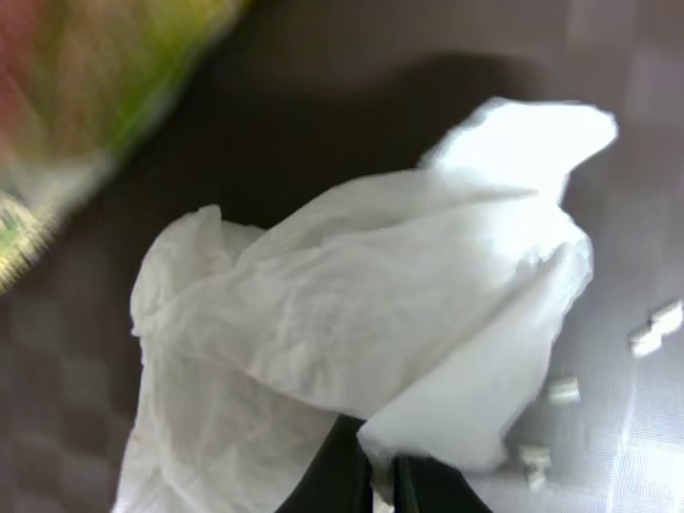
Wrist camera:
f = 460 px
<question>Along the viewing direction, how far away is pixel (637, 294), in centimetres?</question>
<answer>roughly 8.4cm</answer>
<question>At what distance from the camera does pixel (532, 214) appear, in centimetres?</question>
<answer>roughly 8.1cm</answer>
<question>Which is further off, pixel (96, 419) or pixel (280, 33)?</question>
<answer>pixel (96, 419)</answer>
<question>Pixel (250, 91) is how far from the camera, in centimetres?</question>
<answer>roughly 9.5cm</answer>
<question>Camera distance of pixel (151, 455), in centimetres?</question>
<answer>roughly 10.5cm</answer>
